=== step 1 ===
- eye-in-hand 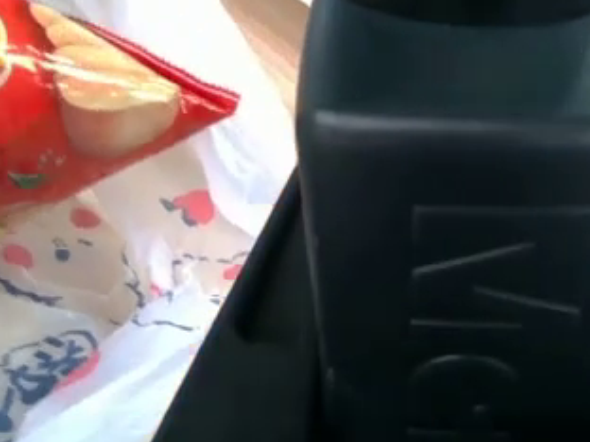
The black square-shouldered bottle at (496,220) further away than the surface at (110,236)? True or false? false
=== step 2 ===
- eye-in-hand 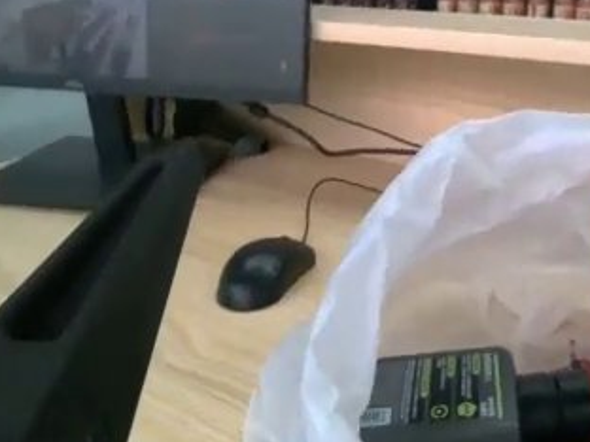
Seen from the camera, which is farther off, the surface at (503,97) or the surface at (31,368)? I'd go with the surface at (503,97).
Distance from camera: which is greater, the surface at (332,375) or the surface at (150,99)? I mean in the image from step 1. The surface at (150,99) is further.
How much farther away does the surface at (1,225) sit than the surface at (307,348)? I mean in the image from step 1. My estimate is 18.8 cm.
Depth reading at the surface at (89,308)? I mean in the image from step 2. It's about 8.7 cm away.
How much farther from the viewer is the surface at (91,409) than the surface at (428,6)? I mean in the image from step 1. 13.1 cm.
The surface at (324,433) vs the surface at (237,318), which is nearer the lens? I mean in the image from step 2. Looks like the surface at (324,433).
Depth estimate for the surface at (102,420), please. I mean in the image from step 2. Approximately 8.9 cm.
